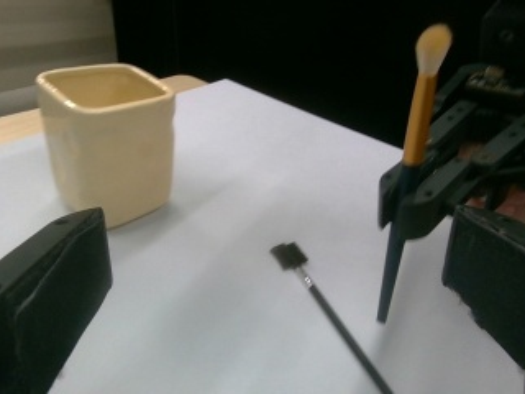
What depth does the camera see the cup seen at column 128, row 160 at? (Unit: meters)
approximately 0.266 m
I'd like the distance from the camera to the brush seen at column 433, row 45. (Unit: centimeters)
approximately 11.2 cm
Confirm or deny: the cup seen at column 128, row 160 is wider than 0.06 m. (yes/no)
yes
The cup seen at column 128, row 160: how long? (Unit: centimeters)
approximately 13.4 cm
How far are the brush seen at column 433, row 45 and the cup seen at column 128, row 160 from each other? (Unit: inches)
approximately 8.4 in
